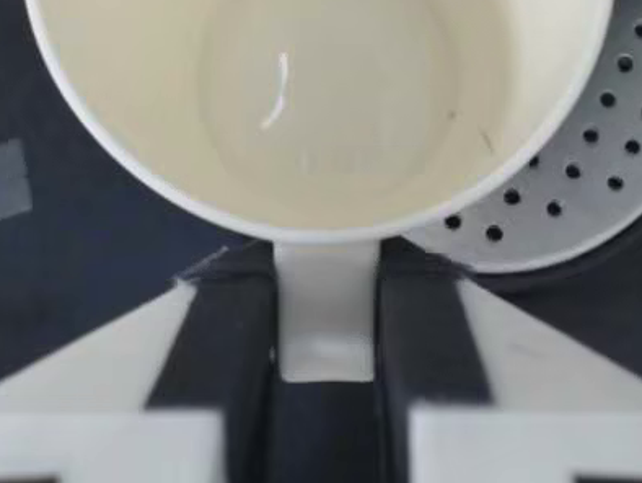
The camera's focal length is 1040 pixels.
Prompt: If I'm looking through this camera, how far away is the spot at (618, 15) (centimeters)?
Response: about 23.5 centimeters

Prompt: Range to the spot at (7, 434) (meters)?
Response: about 0.069 meters

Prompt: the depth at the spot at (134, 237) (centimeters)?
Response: about 25.9 centimeters

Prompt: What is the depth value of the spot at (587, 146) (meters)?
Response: about 0.228 meters

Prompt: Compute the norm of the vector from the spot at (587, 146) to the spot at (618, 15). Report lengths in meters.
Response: about 0.032 meters

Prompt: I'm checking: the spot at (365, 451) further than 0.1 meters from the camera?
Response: yes

